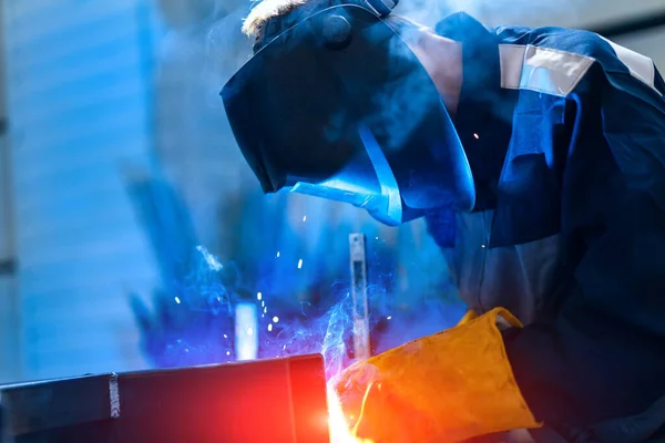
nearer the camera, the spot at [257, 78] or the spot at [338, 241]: The spot at [257, 78]
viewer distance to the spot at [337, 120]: 109.5 centimetres
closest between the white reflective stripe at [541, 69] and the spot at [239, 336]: The white reflective stripe at [541, 69]
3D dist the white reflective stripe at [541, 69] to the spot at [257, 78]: 35.9 centimetres
